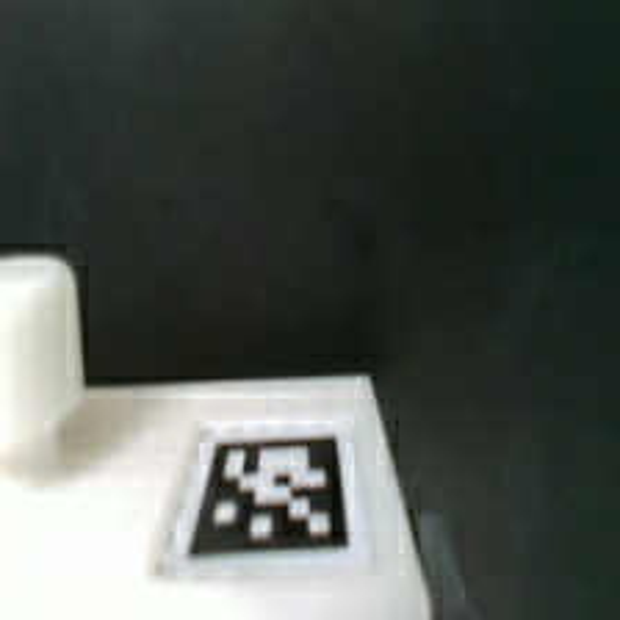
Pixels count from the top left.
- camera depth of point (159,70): 93 millimeters.
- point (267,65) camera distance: 94 millimeters.
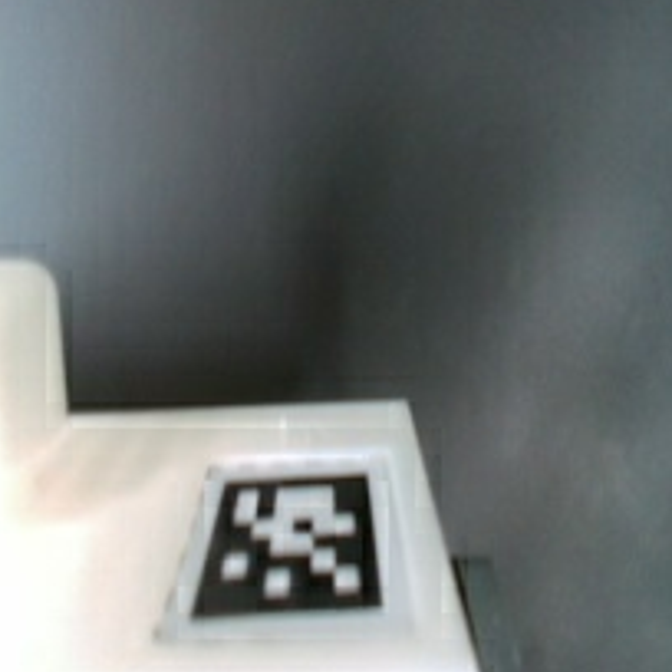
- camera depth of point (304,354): 119 millimeters.
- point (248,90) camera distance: 110 millimeters.
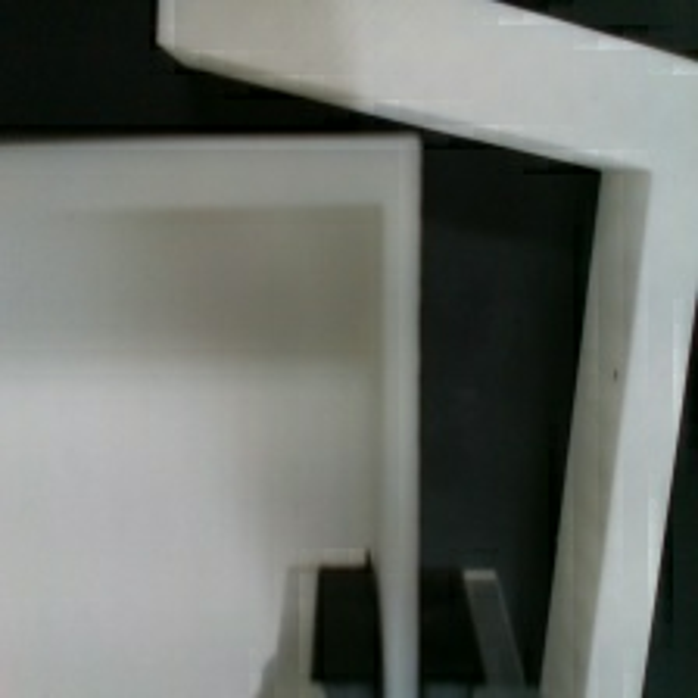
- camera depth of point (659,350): 158 millimeters.
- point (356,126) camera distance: 175 millimeters.
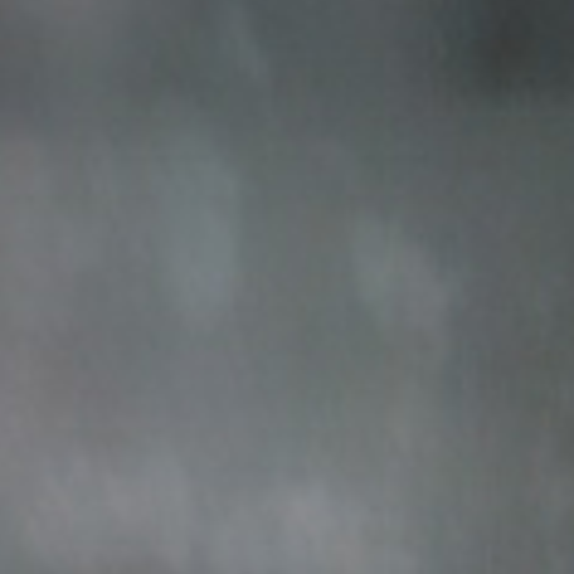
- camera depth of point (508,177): 110 millimeters.
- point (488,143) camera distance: 108 millimeters.
